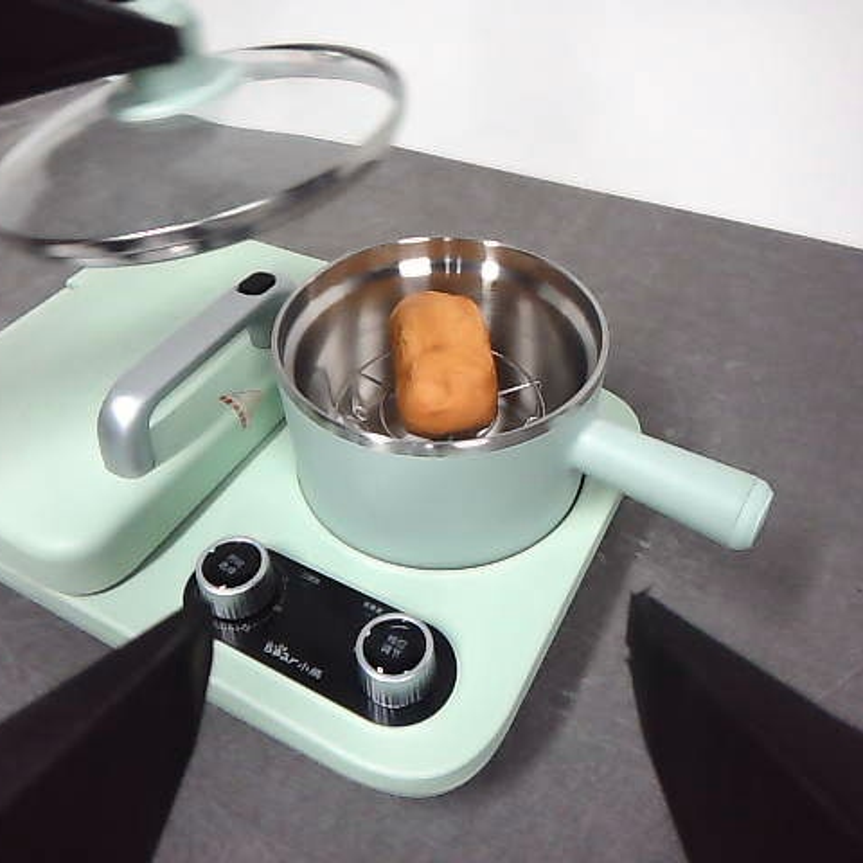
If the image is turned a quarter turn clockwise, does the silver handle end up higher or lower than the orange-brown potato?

Higher.

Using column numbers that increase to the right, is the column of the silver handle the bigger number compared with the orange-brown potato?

No.

